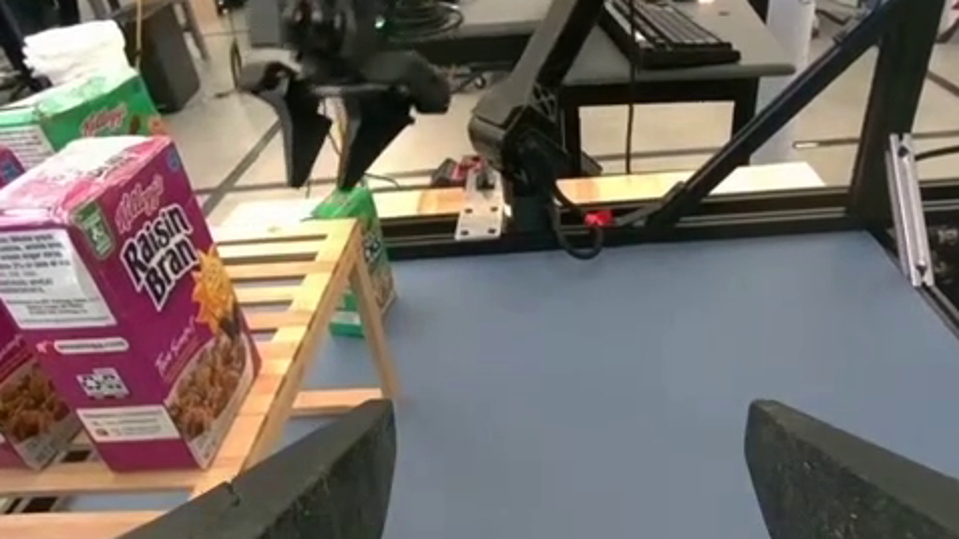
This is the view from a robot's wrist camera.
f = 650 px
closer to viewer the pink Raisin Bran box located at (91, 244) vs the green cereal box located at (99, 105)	pink Raisin Bran box
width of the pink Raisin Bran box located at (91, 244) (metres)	0.076
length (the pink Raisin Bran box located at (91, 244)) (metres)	0.125
